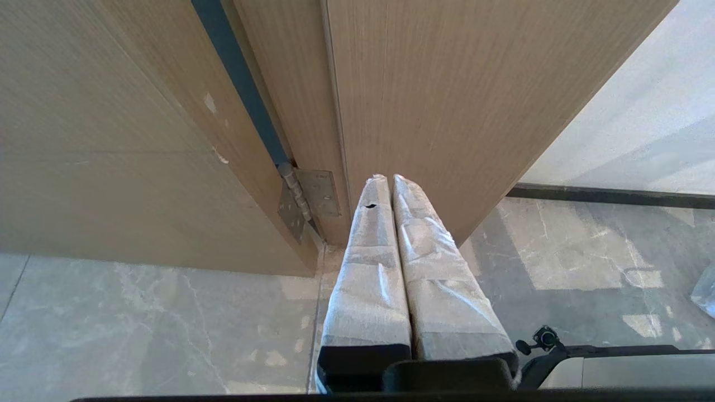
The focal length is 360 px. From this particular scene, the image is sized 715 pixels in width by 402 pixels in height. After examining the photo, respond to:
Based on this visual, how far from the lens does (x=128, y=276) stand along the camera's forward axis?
0.71 metres

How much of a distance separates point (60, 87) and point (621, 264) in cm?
87.8

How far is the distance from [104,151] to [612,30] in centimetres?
34.5

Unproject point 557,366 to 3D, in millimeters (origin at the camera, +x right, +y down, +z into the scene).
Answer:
(231, 186, 421)

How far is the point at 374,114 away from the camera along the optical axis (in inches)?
11.73

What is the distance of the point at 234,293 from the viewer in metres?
0.70

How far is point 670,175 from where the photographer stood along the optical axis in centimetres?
67.6

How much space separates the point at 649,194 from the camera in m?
0.75

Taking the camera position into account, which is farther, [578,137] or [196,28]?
[578,137]

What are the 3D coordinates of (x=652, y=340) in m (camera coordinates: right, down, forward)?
(0.543, 0.248, 0.671)

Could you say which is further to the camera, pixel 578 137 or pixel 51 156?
pixel 578 137

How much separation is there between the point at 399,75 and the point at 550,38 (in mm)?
94

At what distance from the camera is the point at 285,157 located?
1.274ft

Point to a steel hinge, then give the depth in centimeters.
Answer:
[308,196], 50.5 centimeters

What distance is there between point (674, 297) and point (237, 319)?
0.83m

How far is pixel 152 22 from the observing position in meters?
0.17

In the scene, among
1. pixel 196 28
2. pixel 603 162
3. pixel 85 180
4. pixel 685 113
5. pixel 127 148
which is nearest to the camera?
pixel 196 28

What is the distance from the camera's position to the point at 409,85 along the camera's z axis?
10.33 inches
